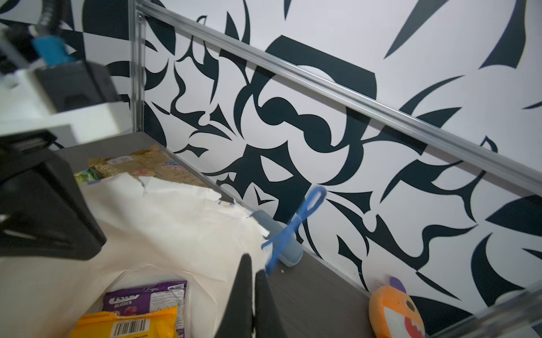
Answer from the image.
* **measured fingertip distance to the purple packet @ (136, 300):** 302 millimetres
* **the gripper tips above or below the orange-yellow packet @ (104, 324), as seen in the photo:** Above
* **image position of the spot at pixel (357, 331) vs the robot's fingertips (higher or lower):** Lower
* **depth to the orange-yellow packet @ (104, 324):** 248 millimetres
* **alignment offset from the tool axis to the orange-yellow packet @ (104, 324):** Left by 206 millimetres; down by 192 millimetres
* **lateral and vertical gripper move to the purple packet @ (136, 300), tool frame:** Left by 191 millimetres; down by 206 millimetres
